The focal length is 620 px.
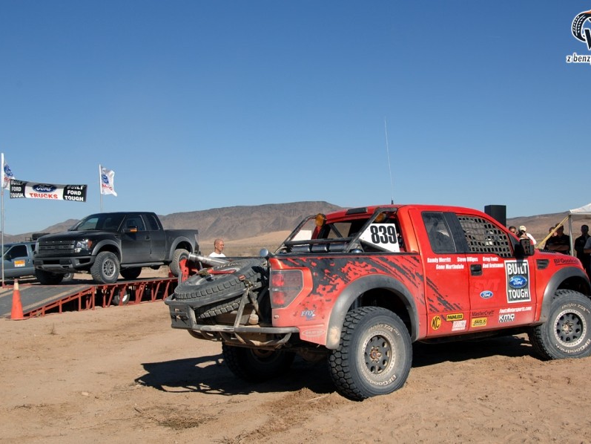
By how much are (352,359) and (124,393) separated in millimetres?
2889

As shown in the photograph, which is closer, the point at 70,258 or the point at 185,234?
the point at 70,258

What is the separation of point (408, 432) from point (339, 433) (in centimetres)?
56

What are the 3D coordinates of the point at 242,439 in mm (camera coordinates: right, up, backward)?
(-434, -1790, -5093)

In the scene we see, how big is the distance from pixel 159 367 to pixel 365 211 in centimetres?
369

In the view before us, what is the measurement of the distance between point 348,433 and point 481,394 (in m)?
1.79

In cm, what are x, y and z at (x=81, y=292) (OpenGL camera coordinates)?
(-508, -166, -1473)

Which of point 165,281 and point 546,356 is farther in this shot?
point 165,281

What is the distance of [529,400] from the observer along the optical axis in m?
5.83

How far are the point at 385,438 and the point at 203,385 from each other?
10.0 feet

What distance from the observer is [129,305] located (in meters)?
16.3

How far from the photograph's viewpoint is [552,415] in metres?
5.31

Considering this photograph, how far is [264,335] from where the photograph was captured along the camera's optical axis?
5840 mm

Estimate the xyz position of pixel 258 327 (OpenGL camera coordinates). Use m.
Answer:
(-0.35, -0.99, -5.81)

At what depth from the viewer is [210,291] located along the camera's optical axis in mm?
6071

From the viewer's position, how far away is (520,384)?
649 centimetres

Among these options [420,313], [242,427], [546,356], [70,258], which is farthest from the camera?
[70,258]

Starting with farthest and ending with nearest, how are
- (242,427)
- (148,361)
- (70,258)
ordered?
(70,258), (148,361), (242,427)

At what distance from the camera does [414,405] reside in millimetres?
5730

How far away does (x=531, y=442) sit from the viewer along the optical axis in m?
4.64

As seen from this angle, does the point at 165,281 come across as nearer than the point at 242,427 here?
No

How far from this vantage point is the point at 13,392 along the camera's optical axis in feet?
24.0

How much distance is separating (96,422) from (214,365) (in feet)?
9.15
